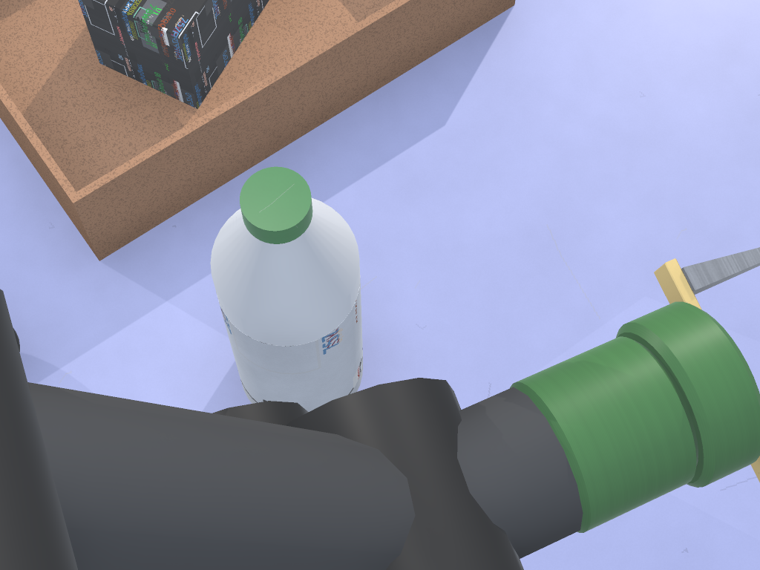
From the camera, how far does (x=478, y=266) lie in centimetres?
80.4

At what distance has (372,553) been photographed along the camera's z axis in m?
0.525

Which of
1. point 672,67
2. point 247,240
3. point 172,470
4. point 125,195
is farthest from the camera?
point 672,67

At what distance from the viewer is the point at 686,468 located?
23.14 inches

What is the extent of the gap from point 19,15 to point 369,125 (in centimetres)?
22.9

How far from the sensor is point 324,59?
0.779 meters

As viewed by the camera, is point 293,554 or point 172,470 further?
point 293,554

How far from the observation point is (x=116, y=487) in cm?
43.5

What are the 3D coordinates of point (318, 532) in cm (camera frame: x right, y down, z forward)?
(-2.2, 8.9, 50.2)

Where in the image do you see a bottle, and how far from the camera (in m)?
(290, 292), 0.618 m

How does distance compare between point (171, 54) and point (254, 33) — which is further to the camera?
point (254, 33)

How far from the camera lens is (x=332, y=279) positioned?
627 mm

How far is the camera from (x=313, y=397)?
0.725 m

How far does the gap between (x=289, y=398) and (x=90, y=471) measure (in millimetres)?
298

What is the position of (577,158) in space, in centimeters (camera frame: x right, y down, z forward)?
(11.7, -7.5, 83.1)

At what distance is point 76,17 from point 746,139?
414mm

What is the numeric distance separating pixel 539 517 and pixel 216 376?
0.265m

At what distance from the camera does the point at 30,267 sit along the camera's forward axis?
2.637ft
